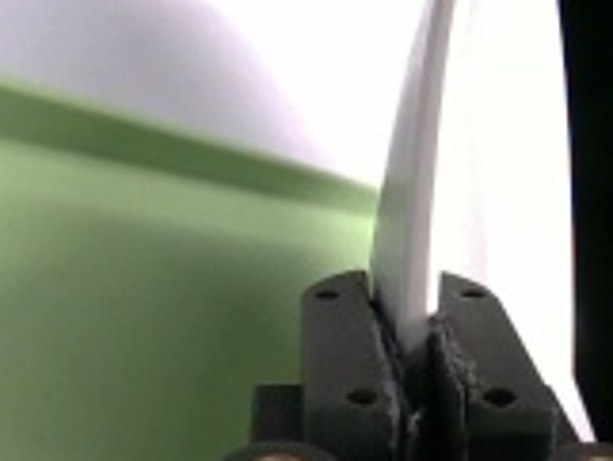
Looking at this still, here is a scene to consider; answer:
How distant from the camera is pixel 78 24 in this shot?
220 mm

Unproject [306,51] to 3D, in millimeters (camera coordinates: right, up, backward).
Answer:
(0, 75, -354)

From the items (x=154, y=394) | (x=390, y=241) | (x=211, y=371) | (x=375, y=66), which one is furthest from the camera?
(x=375, y=66)

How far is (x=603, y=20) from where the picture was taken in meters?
1.154

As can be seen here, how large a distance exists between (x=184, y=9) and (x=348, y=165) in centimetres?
11.0

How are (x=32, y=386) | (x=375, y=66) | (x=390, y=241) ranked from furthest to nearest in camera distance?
(x=375, y=66) → (x=32, y=386) → (x=390, y=241)

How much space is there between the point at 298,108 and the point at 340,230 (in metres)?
0.054

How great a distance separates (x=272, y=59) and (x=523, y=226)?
0.124 meters

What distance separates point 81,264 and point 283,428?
0.104 m

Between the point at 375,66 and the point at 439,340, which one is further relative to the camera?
the point at 375,66

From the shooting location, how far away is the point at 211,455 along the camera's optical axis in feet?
0.649

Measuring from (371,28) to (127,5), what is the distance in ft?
0.729

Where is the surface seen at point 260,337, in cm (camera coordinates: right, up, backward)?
(-1.3, -3.1, -23.4)

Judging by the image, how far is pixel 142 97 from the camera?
235mm

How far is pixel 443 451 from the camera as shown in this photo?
0.082 meters

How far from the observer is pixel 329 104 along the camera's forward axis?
358 millimetres

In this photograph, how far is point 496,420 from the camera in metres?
0.076

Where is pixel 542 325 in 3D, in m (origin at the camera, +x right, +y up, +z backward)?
(0.074, -0.030, -0.255)

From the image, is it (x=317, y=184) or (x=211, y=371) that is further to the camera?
(x=317, y=184)

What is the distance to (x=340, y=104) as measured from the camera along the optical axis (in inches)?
14.59

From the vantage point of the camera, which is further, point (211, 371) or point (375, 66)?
point (375, 66)

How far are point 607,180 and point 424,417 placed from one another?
109.0cm

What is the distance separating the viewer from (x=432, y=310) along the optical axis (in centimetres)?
10.4
